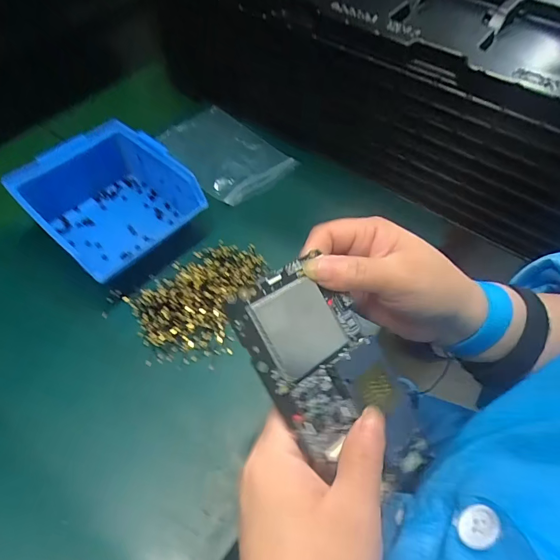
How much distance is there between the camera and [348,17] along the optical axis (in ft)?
1.12

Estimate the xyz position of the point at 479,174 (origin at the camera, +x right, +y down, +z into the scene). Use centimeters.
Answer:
(18.1, -9.5, 35.9)

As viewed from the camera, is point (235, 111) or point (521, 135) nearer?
point (521, 135)

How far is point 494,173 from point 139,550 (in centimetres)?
39.9

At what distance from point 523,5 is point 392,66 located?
0.18 m

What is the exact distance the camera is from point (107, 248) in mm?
383

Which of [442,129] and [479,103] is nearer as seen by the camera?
[479,103]

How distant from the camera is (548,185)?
1.078 ft

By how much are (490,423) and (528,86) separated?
248mm

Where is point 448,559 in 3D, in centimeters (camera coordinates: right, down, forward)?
(7.8, 12.9, 18.2)

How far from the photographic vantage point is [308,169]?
43.3cm

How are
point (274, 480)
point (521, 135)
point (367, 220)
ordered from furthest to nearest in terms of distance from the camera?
1. point (521, 135)
2. point (367, 220)
3. point (274, 480)

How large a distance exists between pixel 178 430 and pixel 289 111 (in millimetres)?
358

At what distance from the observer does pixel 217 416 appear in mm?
300

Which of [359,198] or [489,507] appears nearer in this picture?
[489,507]

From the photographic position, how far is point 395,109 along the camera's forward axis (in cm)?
36.7

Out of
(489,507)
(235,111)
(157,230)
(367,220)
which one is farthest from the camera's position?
(235,111)

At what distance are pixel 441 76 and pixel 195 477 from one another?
14.42 inches

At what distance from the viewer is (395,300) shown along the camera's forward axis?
213 mm

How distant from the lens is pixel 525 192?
13.59 inches

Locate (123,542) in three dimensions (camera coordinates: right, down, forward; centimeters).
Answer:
(-10.1, 17.0, 25.6)

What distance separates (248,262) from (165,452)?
0.17 m

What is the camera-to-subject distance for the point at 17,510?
0.26 metres
